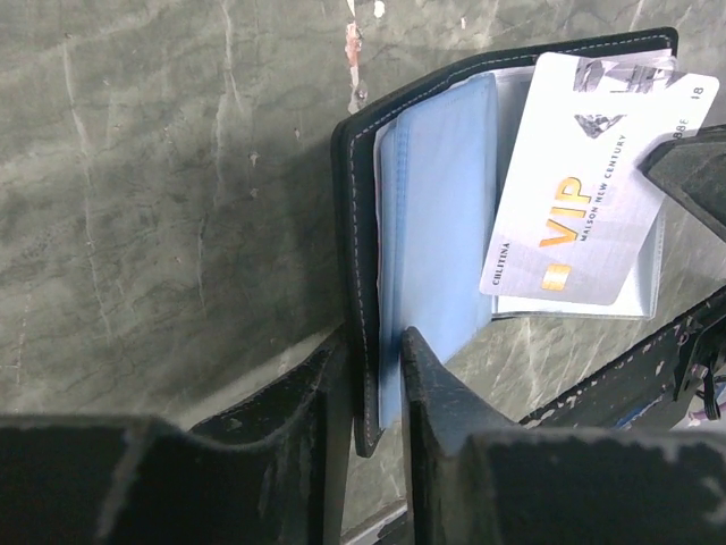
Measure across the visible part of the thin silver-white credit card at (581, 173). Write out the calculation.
Real span ~ 5.2 cm
Opposite edges: (513, 156), (660, 194)
Apparent span = sqrt((660 - 513)**2 + (194 - 156)**2) = 152 px
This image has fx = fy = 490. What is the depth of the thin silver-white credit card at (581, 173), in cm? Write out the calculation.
Depth = focal length * real span / apparent span = 490 * 5.2 / 152 = 16.8 cm
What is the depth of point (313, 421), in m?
0.080
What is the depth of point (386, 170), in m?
0.115
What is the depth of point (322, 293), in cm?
15.4
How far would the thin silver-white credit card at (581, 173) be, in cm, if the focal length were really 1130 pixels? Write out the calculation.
Depth = focal length * real span / apparent span = 1130 * 5.2 / 152 = 38.7 cm
